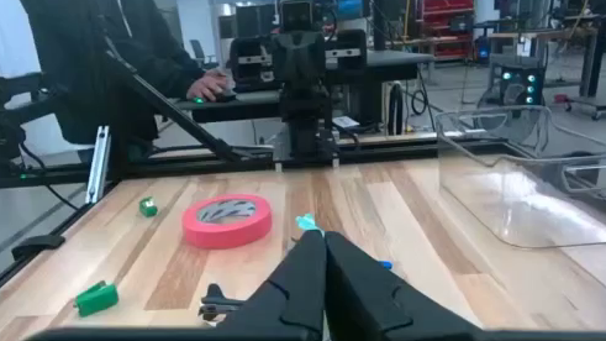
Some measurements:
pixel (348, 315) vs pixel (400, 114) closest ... pixel (348, 315)
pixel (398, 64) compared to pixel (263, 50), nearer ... pixel (263, 50)
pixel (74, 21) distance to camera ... 67 cm
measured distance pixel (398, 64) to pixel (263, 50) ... 70 cm
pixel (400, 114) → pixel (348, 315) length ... 148 cm
